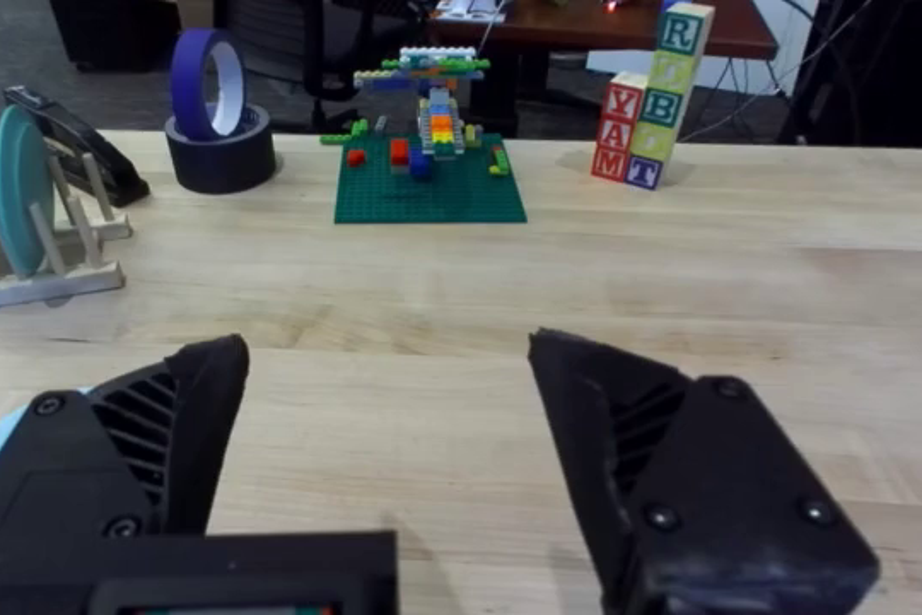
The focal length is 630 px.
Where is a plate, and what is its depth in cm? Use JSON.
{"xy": [23, 181], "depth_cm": 39.6}
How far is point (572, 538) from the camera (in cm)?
30.3
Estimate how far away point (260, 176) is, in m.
0.57
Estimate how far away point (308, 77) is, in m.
1.86
